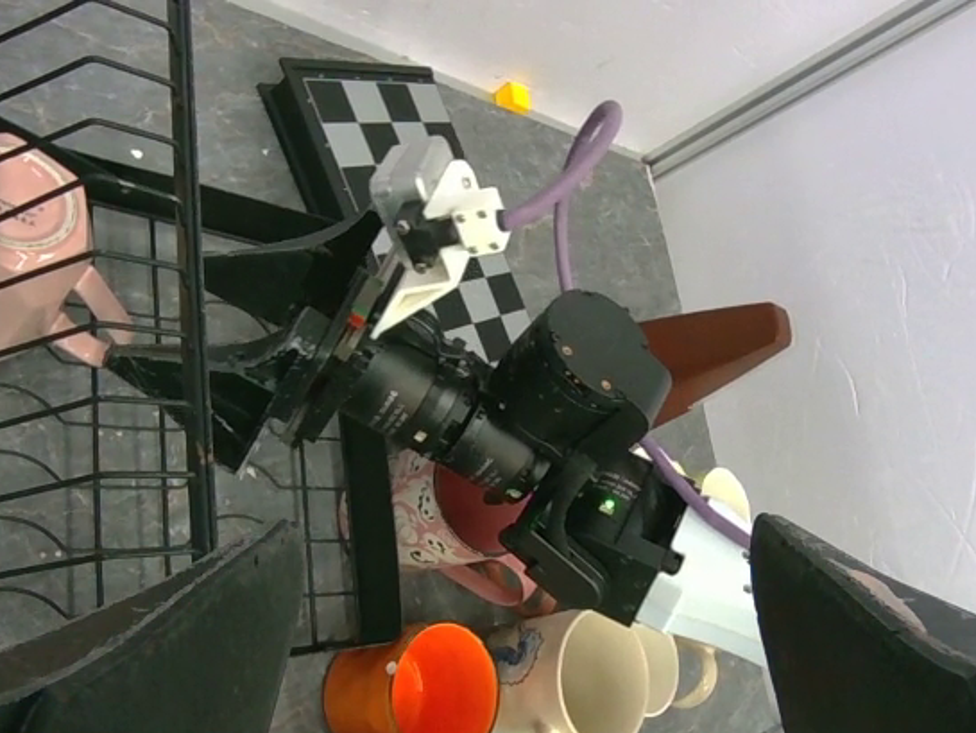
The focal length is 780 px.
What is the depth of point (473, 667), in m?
0.512
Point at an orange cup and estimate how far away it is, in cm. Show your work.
Location: (423, 715)
Edges: (323, 695), (498, 695)
Size in pixels = 498 − 323 = 175 px
Actual size ≈ 11.4 cm
Distance = focal length × actual size ÷ size in pixels = 780 × 11.4 ÷ 175 = 50.8 cm
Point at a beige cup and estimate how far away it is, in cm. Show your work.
Location: (539, 649)
Edges: (500, 698), (643, 714)
Size in pixels = √((643 − 500)² + (714 − 698)²) = 144 px
Actual size ≈ 9.9 cm
Distance = focal length × actual size ÷ size in pixels = 780 × 9.9 ÷ 144 = 53.6 cm
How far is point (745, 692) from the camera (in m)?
0.864
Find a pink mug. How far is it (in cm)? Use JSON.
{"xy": [38, 237], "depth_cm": 33.6}
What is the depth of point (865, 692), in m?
0.096
